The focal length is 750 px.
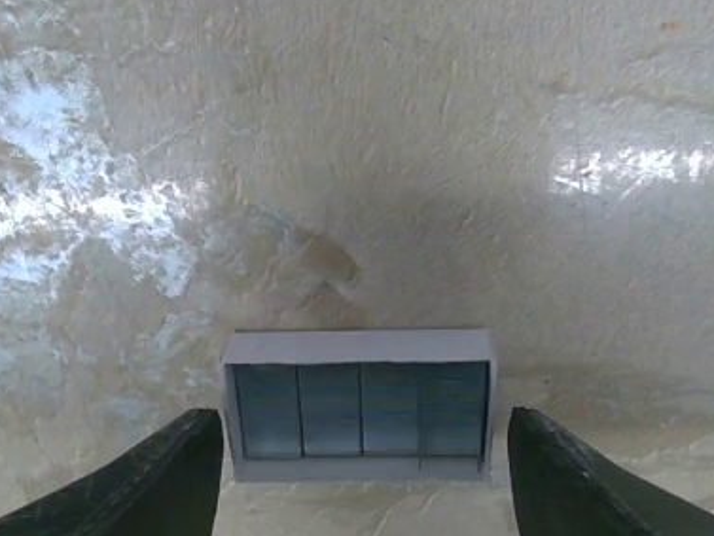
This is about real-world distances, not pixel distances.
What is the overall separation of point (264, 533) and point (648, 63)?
0.131 metres

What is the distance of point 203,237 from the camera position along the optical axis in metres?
0.147

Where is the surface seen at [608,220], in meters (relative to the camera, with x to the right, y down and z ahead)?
(0.048, -0.009, 0.143)

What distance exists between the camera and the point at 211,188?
0.470ft

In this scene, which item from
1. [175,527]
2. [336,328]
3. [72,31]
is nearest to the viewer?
[175,527]

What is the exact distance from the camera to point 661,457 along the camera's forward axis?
0.164 metres

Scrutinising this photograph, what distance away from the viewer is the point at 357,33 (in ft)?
0.433

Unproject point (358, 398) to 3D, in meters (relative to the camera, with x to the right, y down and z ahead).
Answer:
(0.000, 0.026, 0.149)

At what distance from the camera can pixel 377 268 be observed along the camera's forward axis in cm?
14.8

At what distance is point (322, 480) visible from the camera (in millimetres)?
157

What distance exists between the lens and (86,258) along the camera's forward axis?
0.150m

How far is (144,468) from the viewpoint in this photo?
0.107 metres

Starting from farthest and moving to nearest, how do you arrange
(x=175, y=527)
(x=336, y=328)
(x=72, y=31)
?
(x=336, y=328) → (x=72, y=31) → (x=175, y=527)

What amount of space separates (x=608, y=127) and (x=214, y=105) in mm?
71

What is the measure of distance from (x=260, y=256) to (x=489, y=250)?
0.147ft

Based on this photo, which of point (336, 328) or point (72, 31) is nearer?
point (72, 31)

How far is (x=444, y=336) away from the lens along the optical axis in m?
0.152

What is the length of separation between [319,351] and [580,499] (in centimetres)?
6.5

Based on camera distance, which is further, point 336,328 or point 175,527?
point 336,328

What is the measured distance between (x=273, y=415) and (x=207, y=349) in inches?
0.79

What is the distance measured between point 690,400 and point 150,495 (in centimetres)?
11.6

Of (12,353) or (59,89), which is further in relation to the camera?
(12,353)

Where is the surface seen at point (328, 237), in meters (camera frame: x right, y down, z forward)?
(-0.005, -0.006, 0.146)
